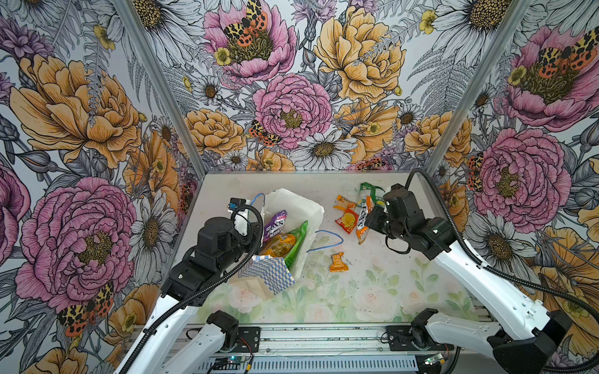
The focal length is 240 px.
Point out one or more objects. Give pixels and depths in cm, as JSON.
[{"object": "yellow mango candy bag", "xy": [282, 243], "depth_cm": 83.9}, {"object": "purple candy bag", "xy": [275, 225], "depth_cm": 86.8}, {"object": "small orange snack packet", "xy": [337, 265], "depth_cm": 90.5}, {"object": "green Lays chips bag", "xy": [300, 233], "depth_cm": 84.1}]
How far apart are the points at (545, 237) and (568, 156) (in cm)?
23.0
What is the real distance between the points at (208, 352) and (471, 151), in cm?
115.2
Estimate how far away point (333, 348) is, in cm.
74.6
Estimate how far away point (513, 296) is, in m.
0.418
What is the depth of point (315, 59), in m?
0.860
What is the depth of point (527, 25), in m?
0.726
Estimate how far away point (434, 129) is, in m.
1.093
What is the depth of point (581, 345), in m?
0.591
